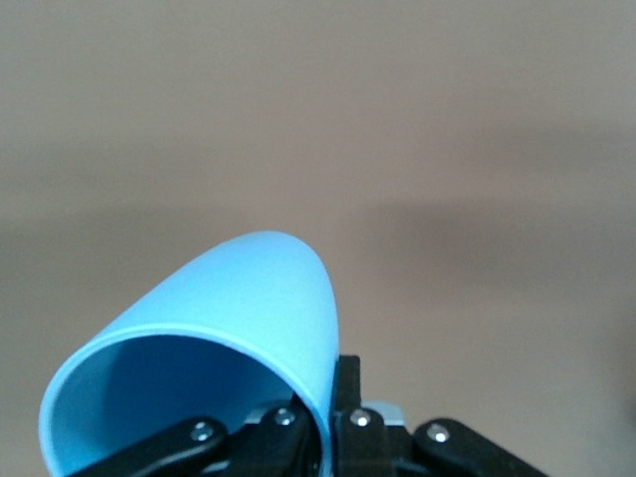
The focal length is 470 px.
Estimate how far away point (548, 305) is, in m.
0.39
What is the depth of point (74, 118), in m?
0.34
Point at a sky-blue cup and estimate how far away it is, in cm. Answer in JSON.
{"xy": [235, 335], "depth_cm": 10.8}
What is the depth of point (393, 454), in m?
0.11
